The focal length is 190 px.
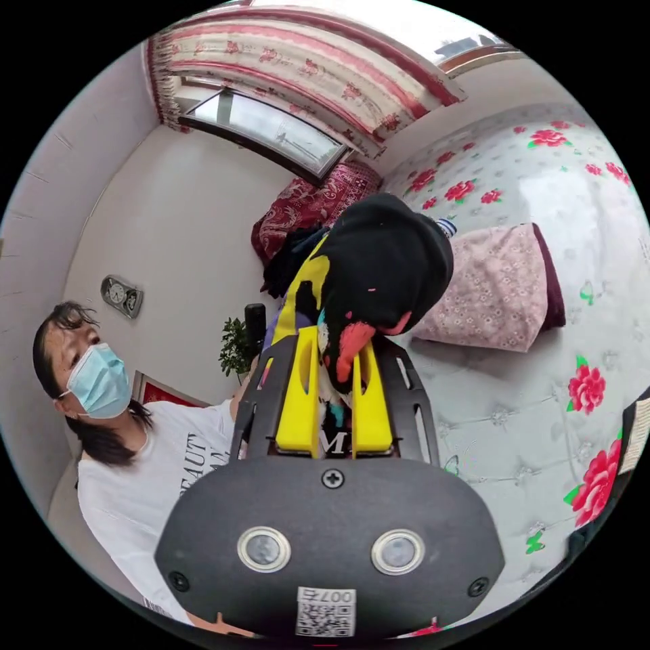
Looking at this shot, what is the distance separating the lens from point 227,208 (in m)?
1.403

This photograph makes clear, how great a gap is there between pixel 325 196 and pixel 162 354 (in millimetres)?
2055

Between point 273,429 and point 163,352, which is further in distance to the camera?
point 163,352

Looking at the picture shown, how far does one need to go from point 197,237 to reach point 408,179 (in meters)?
1.768

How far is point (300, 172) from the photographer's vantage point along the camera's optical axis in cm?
113.8

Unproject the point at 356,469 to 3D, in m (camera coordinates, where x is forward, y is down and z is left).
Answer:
(0.046, 0.040, -0.009)

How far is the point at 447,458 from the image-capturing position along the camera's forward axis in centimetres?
26.7

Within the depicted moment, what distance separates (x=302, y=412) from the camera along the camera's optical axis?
70mm

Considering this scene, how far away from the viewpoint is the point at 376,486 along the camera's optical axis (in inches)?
1.65

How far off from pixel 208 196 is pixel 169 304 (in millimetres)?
1063

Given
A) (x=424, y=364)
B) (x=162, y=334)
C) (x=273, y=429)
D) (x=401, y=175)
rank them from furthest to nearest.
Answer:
1. (x=162, y=334)
2. (x=401, y=175)
3. (x=424, y=364)
4. (x=273, y=429)

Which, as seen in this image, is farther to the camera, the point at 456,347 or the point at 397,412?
the point at 456,347

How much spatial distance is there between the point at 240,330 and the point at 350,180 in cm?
145.4

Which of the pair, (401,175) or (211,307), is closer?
(401,175)

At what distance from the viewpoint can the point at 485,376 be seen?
28.4 cm

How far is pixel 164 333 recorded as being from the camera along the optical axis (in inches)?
56.19

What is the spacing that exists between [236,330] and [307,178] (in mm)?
1272

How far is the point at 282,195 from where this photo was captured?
1.305 meters

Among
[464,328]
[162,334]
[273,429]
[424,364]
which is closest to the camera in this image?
[273,429]

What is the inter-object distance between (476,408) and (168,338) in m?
2.154

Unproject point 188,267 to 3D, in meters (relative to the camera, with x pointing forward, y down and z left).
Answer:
(1.405, -0.594, 1.261)

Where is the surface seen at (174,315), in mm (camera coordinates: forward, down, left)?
(1441, -160, 1429)

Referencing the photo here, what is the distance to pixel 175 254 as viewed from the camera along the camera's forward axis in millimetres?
1315
